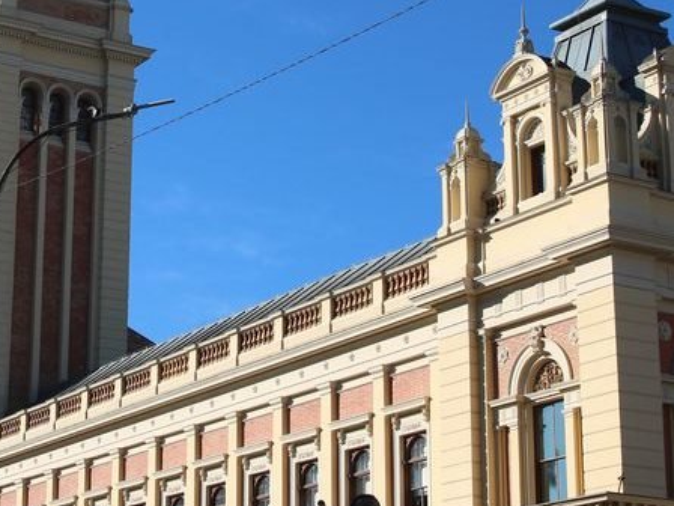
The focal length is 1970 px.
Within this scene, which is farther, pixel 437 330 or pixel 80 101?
pixel 80 101

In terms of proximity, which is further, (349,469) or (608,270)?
(349,469)

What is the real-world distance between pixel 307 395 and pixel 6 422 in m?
15.2

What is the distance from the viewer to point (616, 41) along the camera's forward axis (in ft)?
121

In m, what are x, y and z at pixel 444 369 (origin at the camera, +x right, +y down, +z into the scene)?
(1.91, 2.08, 35.46)

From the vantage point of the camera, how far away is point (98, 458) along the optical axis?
155ft

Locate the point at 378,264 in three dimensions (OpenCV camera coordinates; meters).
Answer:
(0.88, 0.24, 42.63)

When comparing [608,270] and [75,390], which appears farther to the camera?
[75,390]

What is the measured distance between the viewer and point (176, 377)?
44.7m

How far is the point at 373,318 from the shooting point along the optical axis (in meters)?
37.9

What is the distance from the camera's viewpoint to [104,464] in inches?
1851

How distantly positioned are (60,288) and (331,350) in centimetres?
2069

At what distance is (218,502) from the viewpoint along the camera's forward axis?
42693mm

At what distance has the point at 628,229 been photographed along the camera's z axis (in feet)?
106

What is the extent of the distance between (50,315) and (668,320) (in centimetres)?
2793

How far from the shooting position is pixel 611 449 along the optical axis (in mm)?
31635

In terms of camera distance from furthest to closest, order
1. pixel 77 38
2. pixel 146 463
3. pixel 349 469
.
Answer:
pixel 77 38 → pixel 146 463 → pixel 349 469

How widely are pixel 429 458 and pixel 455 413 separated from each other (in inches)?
52.7

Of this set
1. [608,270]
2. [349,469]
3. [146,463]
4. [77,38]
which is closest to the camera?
[608,270]

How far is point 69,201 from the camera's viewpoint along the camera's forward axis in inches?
2309

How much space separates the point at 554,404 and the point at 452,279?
3329mm

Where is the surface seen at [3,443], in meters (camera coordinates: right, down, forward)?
(-8.89, 5.10, 52.22)

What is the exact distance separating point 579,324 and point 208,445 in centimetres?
1272
